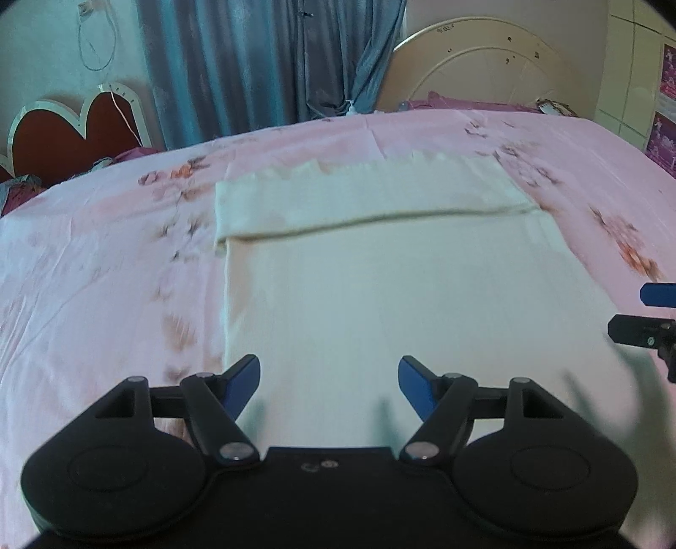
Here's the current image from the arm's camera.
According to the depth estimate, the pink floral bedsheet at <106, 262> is 319 mm from the camera.
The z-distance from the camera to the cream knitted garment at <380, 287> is 260 mm.
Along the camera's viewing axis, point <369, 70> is 1359 mm out.
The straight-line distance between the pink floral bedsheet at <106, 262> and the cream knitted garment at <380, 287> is 328 mm.
